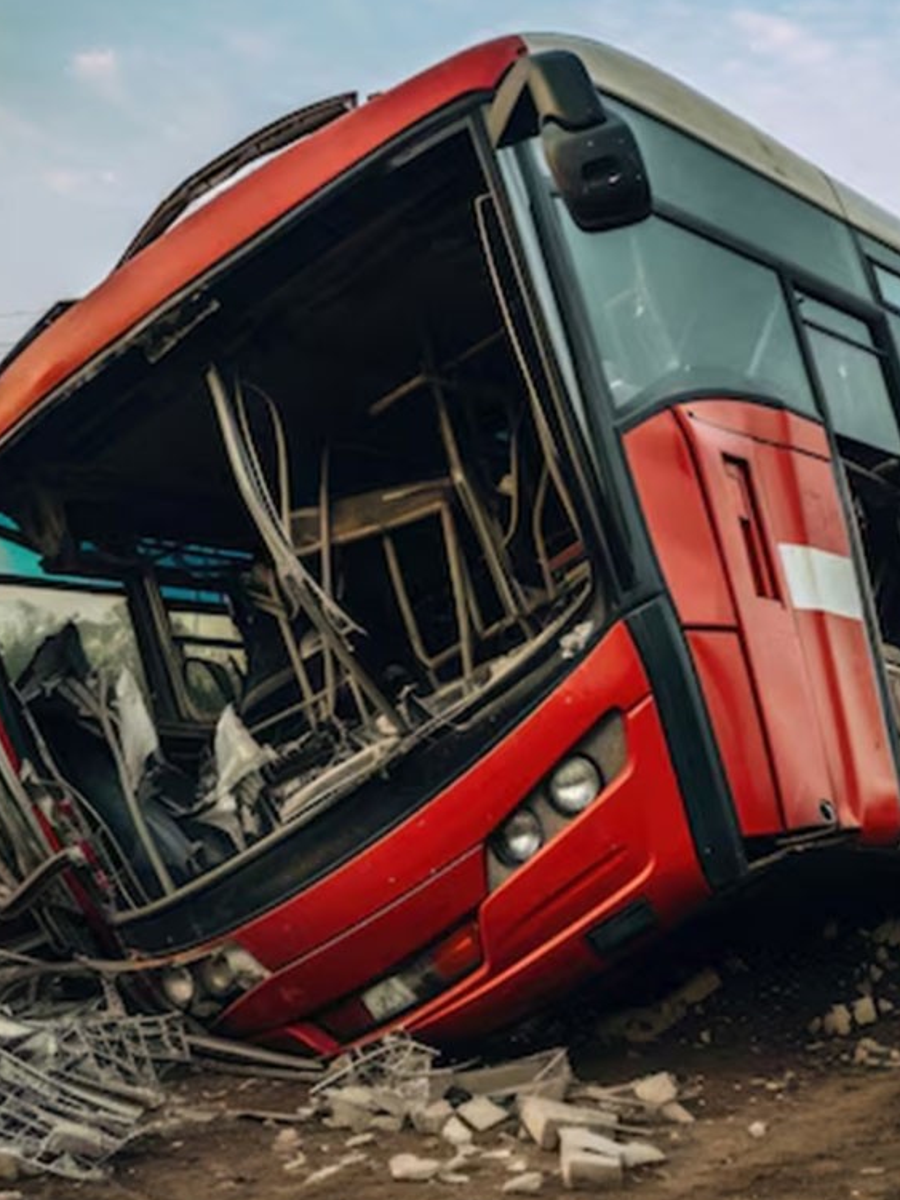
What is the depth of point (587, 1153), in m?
3.252
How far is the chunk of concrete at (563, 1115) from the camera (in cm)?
360.5
